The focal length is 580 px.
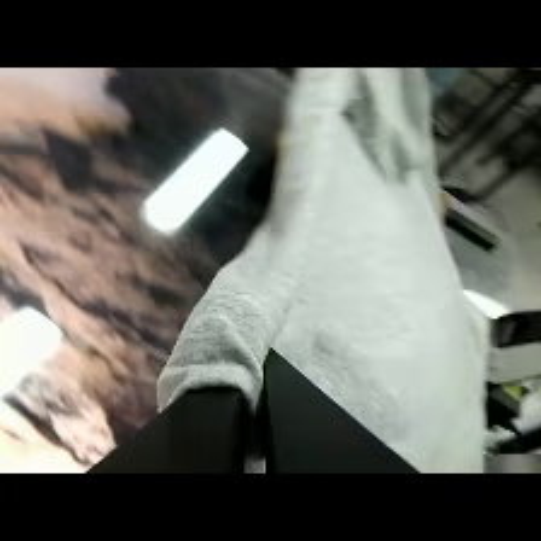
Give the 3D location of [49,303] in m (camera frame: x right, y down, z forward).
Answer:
(-0.232, 0.026, 0.665)

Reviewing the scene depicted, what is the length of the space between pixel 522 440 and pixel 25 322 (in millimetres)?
694

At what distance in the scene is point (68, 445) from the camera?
0.578 meters

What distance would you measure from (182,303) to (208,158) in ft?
0.935

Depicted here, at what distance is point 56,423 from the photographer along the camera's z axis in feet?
1.924

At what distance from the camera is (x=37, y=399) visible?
1.947 ft

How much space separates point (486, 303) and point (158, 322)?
0.632 m

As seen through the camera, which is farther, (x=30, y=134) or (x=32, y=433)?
(x=30, y=134)

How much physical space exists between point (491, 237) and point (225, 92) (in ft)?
1.967

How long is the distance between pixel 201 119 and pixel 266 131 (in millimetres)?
126

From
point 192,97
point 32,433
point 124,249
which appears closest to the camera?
point 32,433

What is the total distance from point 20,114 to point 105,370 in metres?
0.402

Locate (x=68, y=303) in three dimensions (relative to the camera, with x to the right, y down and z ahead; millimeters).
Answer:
(-214, 27, 677)

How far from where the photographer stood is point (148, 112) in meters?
0.923

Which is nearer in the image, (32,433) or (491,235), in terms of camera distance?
(32,433)

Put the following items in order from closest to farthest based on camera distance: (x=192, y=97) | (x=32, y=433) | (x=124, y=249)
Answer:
(x=32, y=433)
(x=124, y=249)
(x=192, y=97)

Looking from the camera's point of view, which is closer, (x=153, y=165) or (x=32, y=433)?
(x=32, y=433)

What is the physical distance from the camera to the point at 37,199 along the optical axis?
738mm

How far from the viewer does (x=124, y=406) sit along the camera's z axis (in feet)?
2.072

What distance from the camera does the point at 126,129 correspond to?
881 millimetres

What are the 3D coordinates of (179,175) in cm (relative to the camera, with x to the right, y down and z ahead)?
(-10.9, -15.9, 87.7)

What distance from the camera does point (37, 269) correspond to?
685mm

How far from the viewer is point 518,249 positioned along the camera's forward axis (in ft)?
3.956
